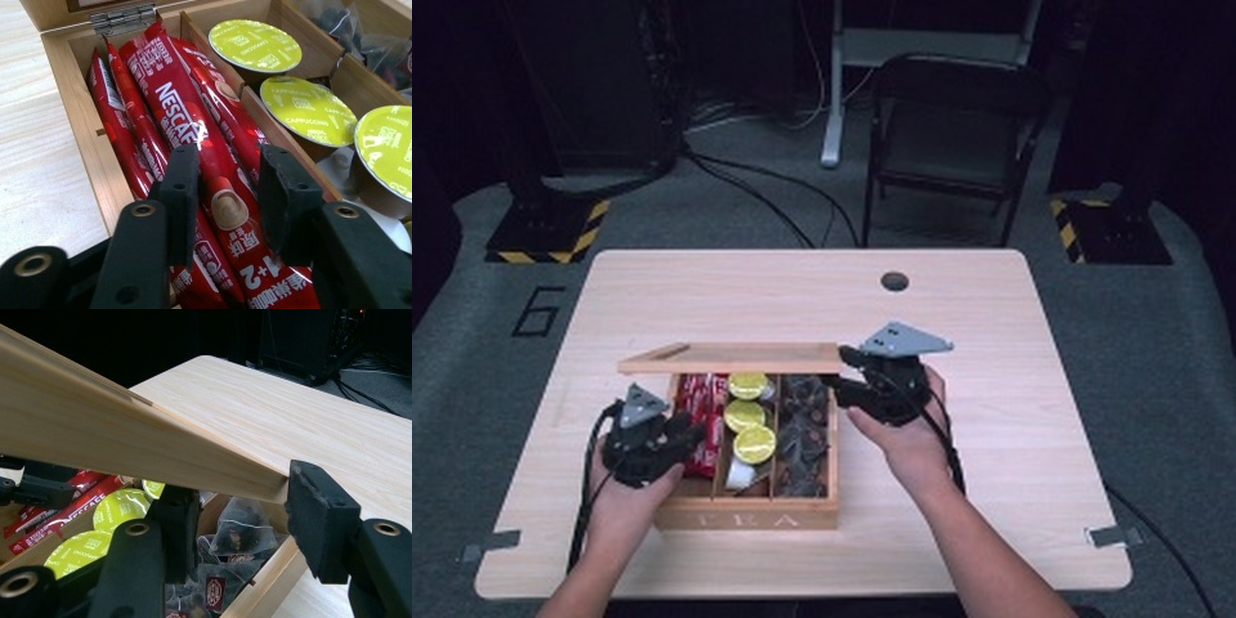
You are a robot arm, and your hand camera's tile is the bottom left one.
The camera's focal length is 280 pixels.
How far into the scene is point (x=202, y=530), counting from the camera? Around 9.2 in
Assess if point (x=125, y=492) is at a larger distance from the camera than point (x=329, y=527). Yep
Looking at this photo, what's the depth of point (x=393, y=477)? Around 12.9 in
how far away is point (x=202, y=530) from point (x=393, y=477) Around 9.9 in
Compute the norm of the vector from point (x=329, y=527) to point (x=200, y=371). Around 21.5 in
Point (x=350, y=448) is how far from the camera? Around 14.6 in
